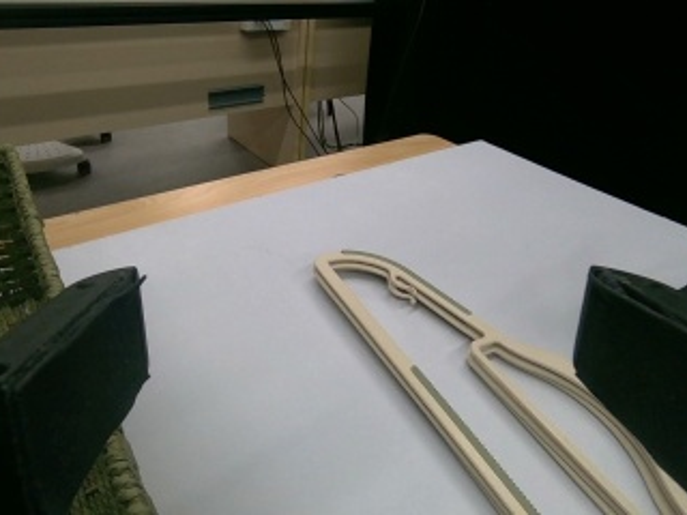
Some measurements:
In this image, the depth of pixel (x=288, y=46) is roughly 158 centimeters.
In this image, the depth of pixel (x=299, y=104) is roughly 172 centimeters.
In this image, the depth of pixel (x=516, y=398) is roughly 31 centimeters.
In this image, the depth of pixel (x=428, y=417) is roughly 30 centimeters.
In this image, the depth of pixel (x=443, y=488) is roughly 26 centimeters.
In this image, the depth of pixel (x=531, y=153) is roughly 122 centimeters.
